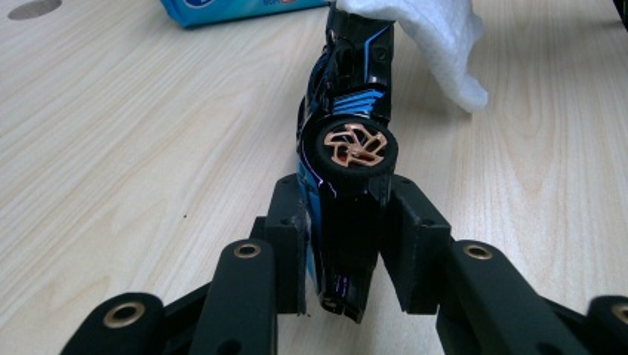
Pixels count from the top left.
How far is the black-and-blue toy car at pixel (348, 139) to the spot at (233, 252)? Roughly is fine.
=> It comes to 35 millimeters.
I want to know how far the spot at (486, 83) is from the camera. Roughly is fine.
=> The depth is 200 millimeters.
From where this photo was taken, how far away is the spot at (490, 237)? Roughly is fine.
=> Somewhere near 136 millimeters.
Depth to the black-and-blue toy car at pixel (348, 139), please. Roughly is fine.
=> The depth is 74 millimeters.
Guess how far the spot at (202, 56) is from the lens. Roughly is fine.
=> The camera is 243 millimeters from the spot at (202, 56).
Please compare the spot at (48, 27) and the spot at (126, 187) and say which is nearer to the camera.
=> the spot at (126, 187)
